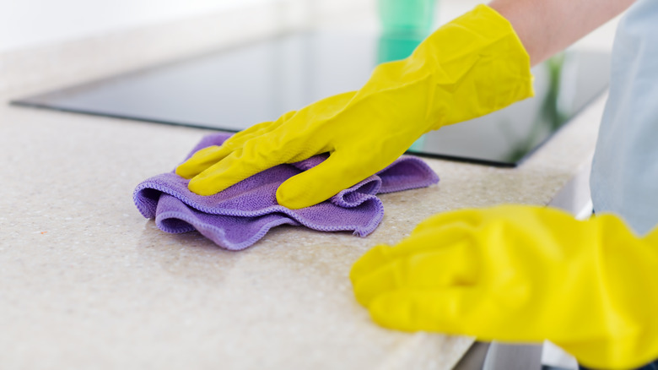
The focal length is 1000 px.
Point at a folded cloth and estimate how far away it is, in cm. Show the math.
Location: (262, 207)
Edges: (141, 209), (437, 182)
Apparent span = sqrt((437 - 141)^2 + (209 - 182)^2) = 297 px
Physical span ≈ 20.4 cm
Distance = focal length * physical span / apparent span = 1000 * 20.4 / 297 = 68.7 cm
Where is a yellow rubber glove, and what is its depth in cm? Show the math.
Location: (379, 114)
Edges: (196, 193), (523, 48)
Apparent span = sqrt((523 - 196)^2 + (193 - 48)^2) = 358 px
Physical span ≈ 26.0 cm
Distance = focal length * physical span / apparent span = 1000 * 26.0 / 358 = 72.6 cm
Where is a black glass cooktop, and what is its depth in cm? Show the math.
Location: (328, 74)
Edges: (20, 100), (590, 100)
Apparent span = 590 - 20 = 570 px
Physical span ≈ 61.7 cm
Distance = focal length * physical span / apparent span = 1000 * 61.7 / 570 = 108.2 cm
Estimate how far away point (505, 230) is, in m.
0.556
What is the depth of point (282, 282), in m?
0.614
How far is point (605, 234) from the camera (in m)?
0.564
